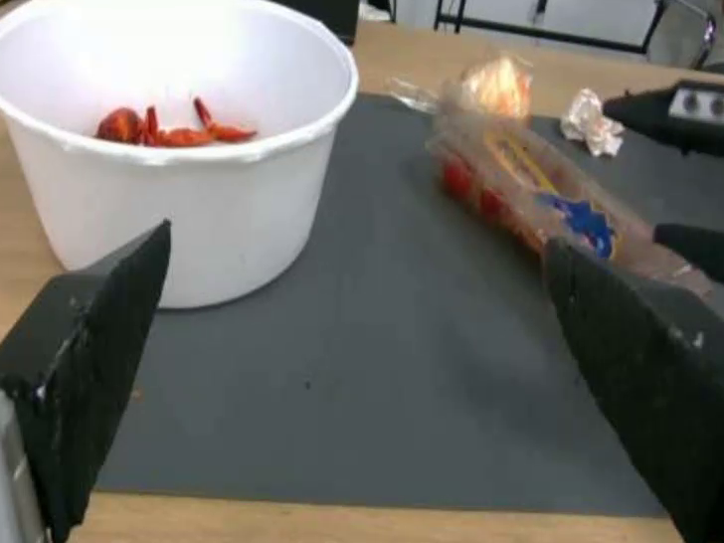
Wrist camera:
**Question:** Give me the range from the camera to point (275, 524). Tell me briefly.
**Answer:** In this image, the depth of point (275, 524) is roughly 21.5cm.

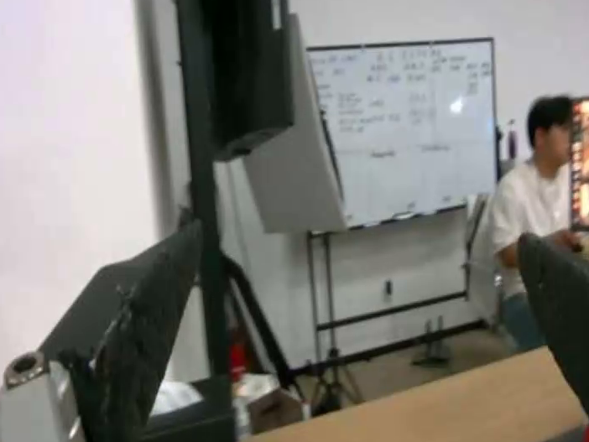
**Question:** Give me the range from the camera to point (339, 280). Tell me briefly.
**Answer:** In this image, the depth of point (339, 280) is roughly 311.7cm.

